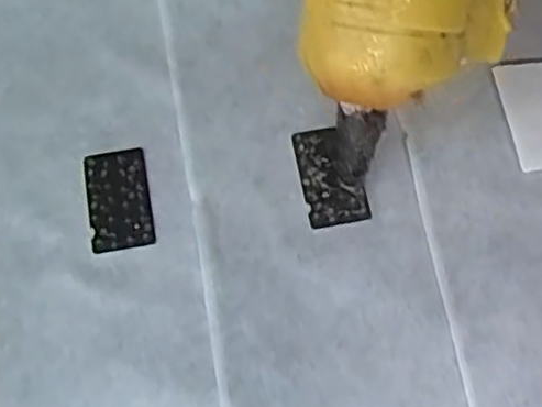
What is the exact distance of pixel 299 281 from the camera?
0.183 meters

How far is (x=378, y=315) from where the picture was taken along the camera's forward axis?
17.8 centimetres

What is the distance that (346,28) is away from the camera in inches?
6.31

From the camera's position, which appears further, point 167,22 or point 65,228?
point 167,22

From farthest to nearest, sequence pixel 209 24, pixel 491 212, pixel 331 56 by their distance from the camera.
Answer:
pixel 209 24 > pixel 491 212 > pixel 331 56

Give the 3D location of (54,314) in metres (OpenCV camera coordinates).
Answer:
(-0.053, 0.027, 0.182)

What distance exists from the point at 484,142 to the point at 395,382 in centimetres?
6.9

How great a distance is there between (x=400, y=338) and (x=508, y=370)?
0.085ft

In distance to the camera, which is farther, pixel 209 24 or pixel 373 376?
pixel 209 24

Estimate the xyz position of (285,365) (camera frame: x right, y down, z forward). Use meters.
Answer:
(0.003, 0.038, 0.174)

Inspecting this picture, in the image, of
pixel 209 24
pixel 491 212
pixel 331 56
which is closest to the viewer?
pixel 331 56

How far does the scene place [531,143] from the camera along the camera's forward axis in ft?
0.625

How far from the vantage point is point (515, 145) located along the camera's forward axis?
19.2cm

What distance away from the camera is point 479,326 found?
173 millimetres

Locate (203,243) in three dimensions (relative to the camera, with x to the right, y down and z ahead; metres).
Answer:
(-0.017, 0.010, 0.188)

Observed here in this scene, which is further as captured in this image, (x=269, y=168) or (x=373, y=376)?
(x=269, y=168)

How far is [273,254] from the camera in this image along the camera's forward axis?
0.613 feet

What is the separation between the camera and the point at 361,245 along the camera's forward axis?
0.609ft

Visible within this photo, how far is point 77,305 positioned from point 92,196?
0.029 m

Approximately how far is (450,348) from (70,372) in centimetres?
9.0

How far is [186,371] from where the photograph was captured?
175 mm

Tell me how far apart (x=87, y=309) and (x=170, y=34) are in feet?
0.282

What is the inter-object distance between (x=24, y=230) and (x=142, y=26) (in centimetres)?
7.1
